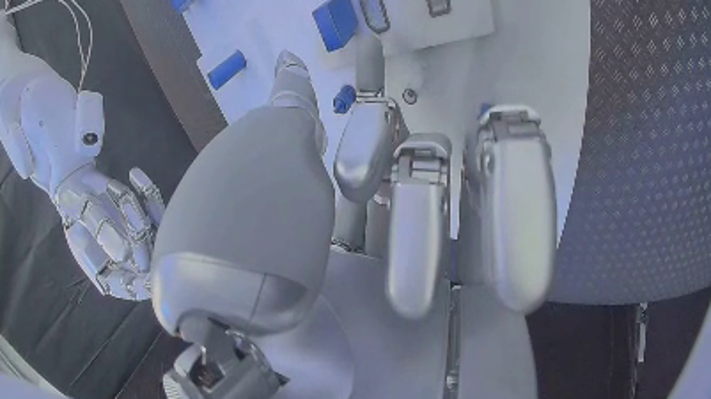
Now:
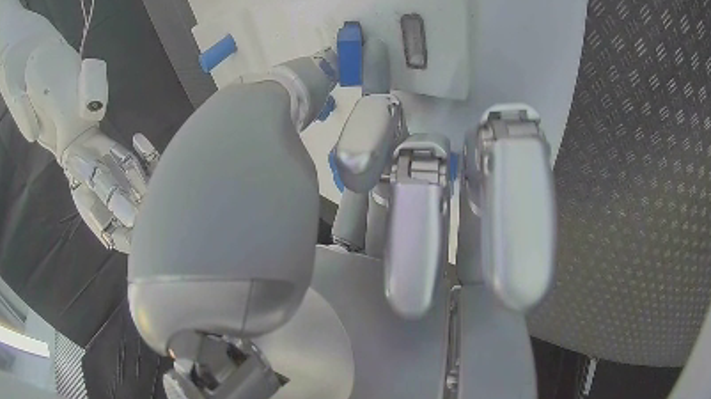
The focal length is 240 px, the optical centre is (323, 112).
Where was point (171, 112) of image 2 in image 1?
[176, 168]
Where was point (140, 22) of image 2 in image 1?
[141, 79]
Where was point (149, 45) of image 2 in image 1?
[151, 101]
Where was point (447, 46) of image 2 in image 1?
out of view
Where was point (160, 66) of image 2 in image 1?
[163, 122]
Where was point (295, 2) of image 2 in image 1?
out of view
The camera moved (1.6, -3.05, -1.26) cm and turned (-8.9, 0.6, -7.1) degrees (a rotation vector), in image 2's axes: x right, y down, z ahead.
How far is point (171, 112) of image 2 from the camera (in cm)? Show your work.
Match in image 1: (176, 168)
Lens distortion: too large to triangulate
Estimated depth ≈ 102.7 cm
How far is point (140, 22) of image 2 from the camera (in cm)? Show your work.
Match in image 1: (141, 79)
Lens distortion: too large to triangulate
Estimated depth ≈ 80.2 cm
